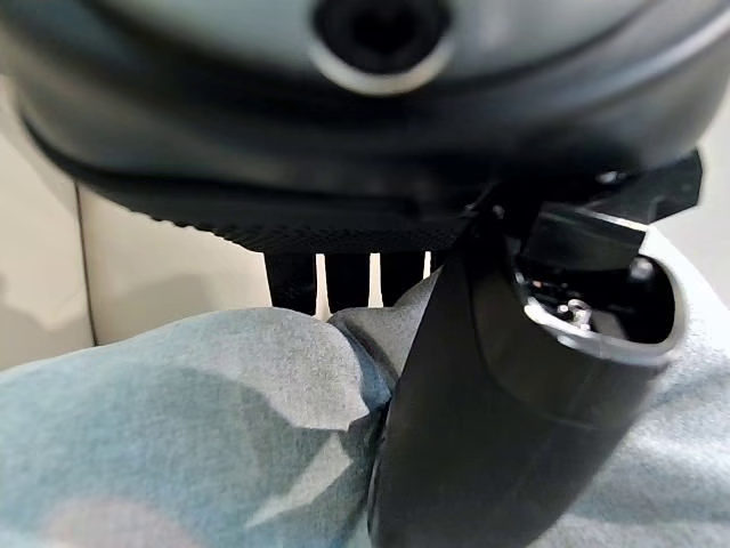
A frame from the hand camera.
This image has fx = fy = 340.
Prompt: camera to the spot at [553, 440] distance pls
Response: It's 2.4 in away.

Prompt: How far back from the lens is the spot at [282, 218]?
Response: 2.6 in, roughly.

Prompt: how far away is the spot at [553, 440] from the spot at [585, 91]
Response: About 2.2 in apart.

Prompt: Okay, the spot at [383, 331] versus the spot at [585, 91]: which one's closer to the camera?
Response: The nearer one is the spot at [585, 91].

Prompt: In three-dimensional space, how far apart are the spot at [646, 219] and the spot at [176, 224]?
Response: 3.5 in

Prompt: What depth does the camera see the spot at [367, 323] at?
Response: Approximately 4.1 in.

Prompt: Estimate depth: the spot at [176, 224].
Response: The depth is 2.6 in.

